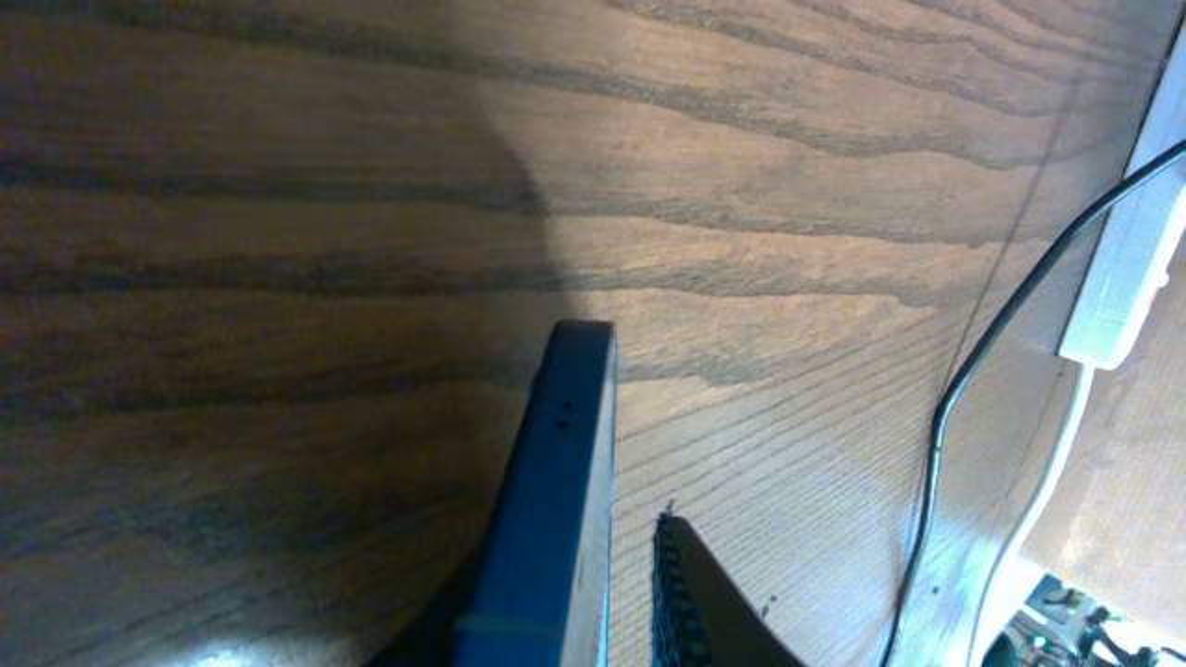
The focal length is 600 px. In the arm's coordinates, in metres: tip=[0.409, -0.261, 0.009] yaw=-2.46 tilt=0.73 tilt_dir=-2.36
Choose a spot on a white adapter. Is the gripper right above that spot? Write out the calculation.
White adapter: pixel (1146, 221)
Going straight down, the gripper lands at: (537, 503)
Error right in the picture ~ 0.357 m
Error up in the picture ~ 0.008 m
Picture right, in the arm's axes = (cos(yaw), sin(yaw)) = (cos(-2.46), sin(-2.46)) = (-0.777, -0.630)
Picture up, in the arm's axes = (-sin(yaw), cos(yaw)) = (0.630, -0.777)
Move = error right * picture right + error up * picture up = 0.357 * (-0.777, -0.630) + 0.008 * (0.630, -0.777) = (-0.272, -0.231) m
Goal = tip + move = (0.409, -0.261) + (-0.272, -0.231) = (0.137, -0.492) m
Distance to move = sqrt((-0.272)**2 + (-0.231)**2) = 0.357 m
Lined up (within 0.02 m)? 0.357 >= 0.02, so no
